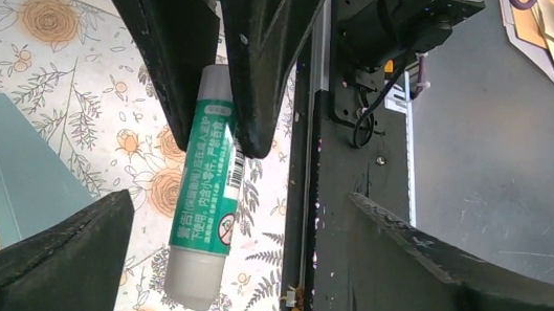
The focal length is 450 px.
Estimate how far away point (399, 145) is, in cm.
50.0
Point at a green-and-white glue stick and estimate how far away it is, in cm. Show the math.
Location: (214, 157)
Opposite edges: (181, 182), (239, 193)
Size in the image = √((239 − 181)² + (193 − 182)²) = 59 px
Physical size ≈ 1.9 cm
Distance = focal length × physical size ÷ size in the image = 450 × 1.9 ÷ 59 = 14.5 cm
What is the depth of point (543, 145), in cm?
63.9
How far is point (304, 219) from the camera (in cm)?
43.0
